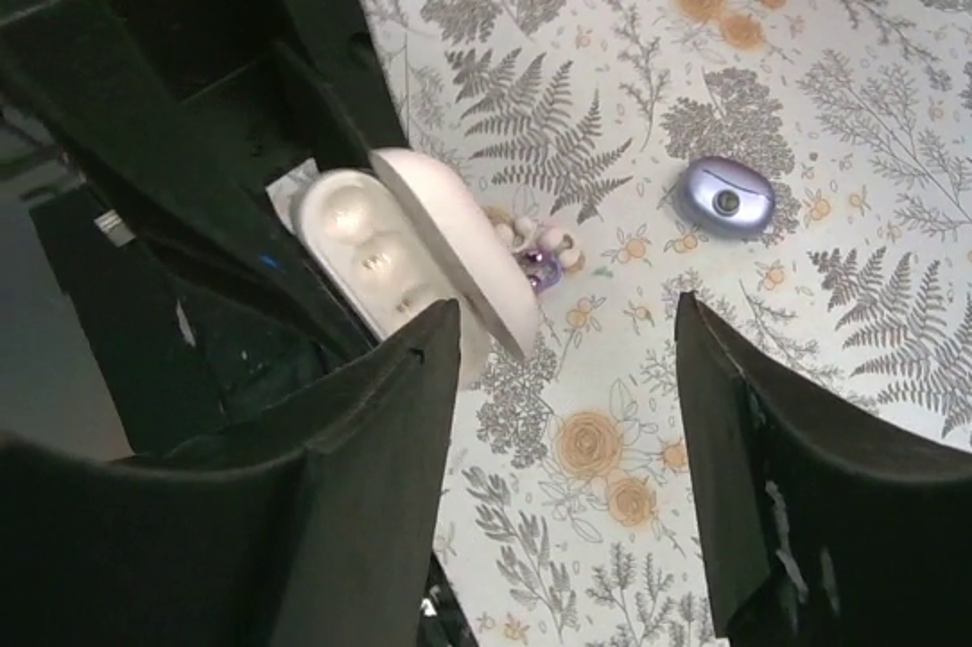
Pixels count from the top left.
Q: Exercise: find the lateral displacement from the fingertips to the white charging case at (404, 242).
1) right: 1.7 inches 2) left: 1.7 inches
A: 2
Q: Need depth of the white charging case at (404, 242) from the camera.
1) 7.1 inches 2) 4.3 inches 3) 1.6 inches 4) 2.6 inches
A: 1
